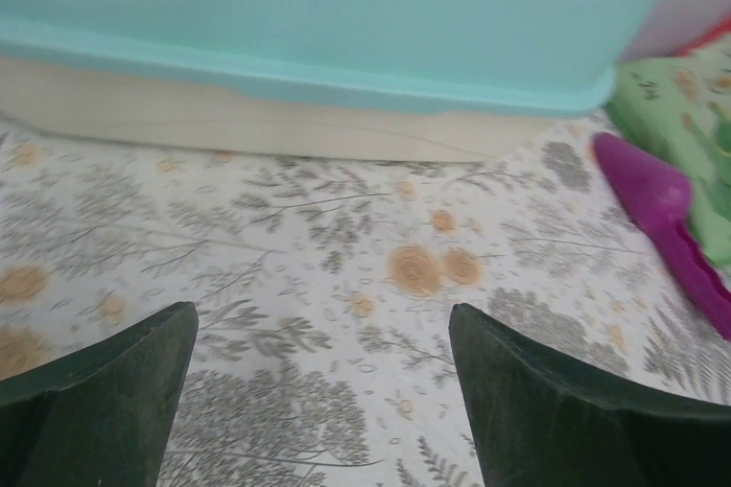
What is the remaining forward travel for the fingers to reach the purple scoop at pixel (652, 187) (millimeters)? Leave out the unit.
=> 233
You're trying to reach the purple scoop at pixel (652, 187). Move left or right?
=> right
